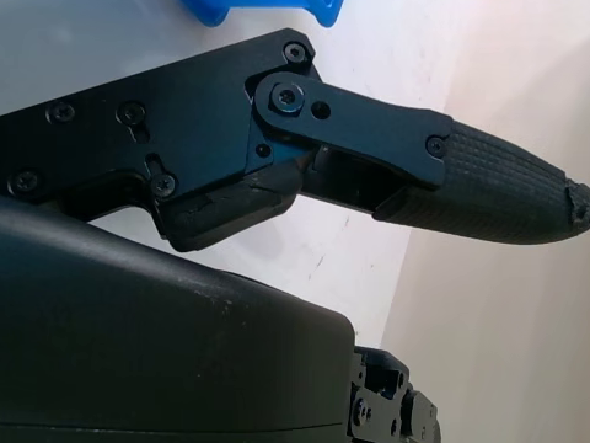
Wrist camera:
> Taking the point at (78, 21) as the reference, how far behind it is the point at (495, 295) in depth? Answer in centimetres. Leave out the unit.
48.0
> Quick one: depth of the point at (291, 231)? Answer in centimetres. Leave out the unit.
34.8
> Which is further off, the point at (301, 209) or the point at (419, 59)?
point at (419, 59)
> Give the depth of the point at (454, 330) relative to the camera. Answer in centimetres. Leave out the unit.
69.0
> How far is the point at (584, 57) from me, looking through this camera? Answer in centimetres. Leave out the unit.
60.1
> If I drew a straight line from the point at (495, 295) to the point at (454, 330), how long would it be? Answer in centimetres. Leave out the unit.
7.7
